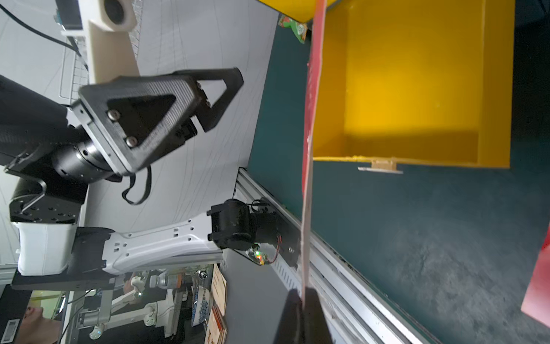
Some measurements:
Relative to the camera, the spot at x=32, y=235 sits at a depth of 0.370 metres.
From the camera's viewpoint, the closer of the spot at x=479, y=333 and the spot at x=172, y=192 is the spot at x=479, y=333.
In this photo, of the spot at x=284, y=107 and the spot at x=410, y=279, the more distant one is the spot at x=284, y=107.
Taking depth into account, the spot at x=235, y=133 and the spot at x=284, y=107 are 0.247 metres apart.
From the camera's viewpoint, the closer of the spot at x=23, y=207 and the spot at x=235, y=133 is the spot at x=23, y=207.
